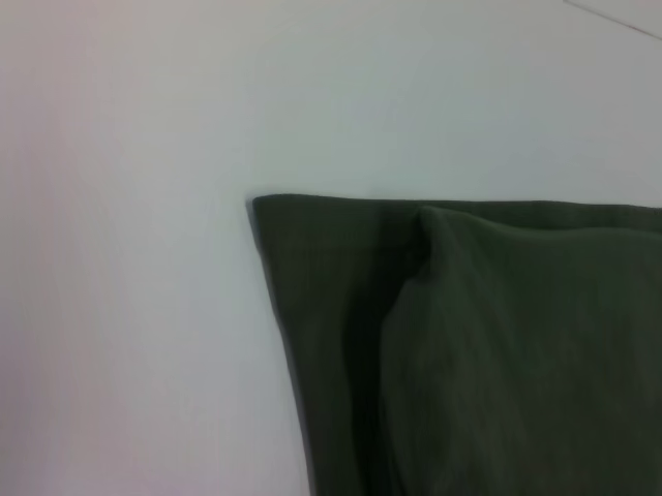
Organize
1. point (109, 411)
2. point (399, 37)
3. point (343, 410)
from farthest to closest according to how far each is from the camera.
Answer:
1. point (399, 37)
2. point (343, 410)
3. point (109, 411)

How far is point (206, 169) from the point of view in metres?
0.209

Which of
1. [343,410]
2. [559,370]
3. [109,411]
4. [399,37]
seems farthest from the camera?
[399,37]

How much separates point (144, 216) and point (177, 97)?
4.7 centimetres

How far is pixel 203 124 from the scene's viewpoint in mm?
215

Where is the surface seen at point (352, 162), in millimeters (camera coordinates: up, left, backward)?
(34, -11, -238)

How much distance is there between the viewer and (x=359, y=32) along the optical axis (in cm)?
26.6

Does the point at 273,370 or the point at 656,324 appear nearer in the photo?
the point at 273,370

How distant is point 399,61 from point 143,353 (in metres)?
0.167

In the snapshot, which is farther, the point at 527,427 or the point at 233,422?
the point at 527,427

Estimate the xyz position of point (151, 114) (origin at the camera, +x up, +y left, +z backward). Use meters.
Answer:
(0.045, 0.056, -0.207)

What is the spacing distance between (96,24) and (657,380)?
0.810ft

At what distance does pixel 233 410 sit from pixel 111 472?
36 mm

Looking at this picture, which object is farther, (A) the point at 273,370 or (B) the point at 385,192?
(B) the point at 385,192

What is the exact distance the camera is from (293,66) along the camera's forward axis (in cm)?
24.3

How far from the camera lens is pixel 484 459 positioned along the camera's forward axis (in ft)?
0.668

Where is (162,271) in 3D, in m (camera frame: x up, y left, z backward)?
(-0.006, 0.048, -0.189)

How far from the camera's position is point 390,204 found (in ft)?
0.772

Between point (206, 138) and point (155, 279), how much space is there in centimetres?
5.4

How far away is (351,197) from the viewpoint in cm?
23.1

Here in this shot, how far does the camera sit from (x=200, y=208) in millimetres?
202

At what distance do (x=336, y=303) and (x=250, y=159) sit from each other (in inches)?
2.28

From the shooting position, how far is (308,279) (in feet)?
0.687
